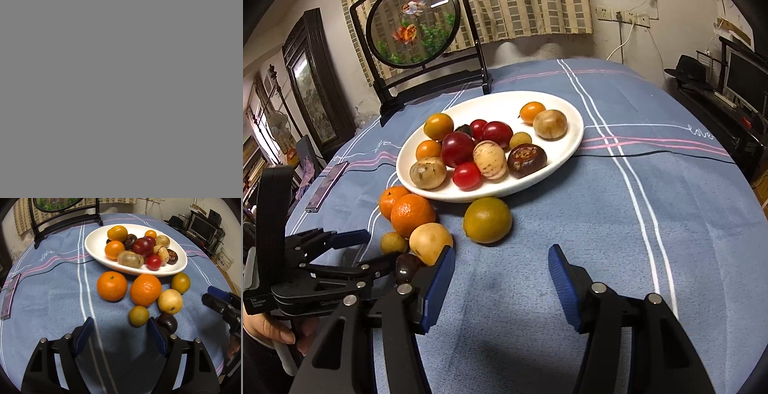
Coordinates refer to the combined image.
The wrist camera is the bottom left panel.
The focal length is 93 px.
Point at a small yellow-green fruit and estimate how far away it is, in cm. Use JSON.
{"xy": [138, 316], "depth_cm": 10.6}
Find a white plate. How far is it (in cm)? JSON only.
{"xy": [96, 248], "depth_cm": 19.5}
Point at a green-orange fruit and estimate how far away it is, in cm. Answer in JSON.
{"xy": [180, 283], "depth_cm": 13.0}
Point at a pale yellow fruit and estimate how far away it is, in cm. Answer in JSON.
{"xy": [170, 300], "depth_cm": 10.8}
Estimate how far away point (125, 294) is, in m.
0.144
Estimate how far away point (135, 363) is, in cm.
9.0
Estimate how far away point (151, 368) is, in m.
0.086
